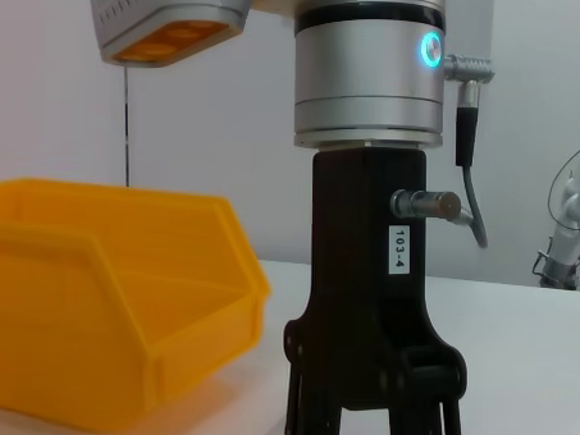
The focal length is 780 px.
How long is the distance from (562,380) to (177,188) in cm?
49.6

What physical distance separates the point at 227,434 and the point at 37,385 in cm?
11.2

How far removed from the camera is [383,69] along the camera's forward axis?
246 mm

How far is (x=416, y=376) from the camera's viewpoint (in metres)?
0.245

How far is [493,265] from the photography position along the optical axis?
8.853ft

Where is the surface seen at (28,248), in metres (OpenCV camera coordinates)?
(-0.141, 0.017, 0.424)

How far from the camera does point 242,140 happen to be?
33.84 inches

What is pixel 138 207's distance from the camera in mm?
543

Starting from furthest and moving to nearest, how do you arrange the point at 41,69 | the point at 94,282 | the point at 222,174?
the point at 222,174, the point at 41,69, the point at 94,282

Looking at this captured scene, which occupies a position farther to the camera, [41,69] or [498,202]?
[498,202]

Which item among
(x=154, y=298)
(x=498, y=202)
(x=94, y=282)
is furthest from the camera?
(x=498, y=202)

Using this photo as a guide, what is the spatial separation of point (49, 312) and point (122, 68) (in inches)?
19.83

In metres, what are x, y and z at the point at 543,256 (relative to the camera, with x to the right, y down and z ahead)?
(0.637, 0.098, 1.982)

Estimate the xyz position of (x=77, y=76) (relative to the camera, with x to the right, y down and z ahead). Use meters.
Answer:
(-0.217, -0.145, 0.795)

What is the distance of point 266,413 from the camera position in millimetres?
472

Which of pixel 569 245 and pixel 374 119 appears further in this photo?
pixel 569 245

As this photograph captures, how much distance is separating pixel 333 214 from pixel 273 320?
1.293 ft

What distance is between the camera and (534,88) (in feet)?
8.477

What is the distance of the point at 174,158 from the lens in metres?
0.885

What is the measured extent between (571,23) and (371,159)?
2.497m

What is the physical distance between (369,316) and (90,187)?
35.6 cm

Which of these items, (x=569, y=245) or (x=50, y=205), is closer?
(x=50, y=205)

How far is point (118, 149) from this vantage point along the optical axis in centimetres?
88.8
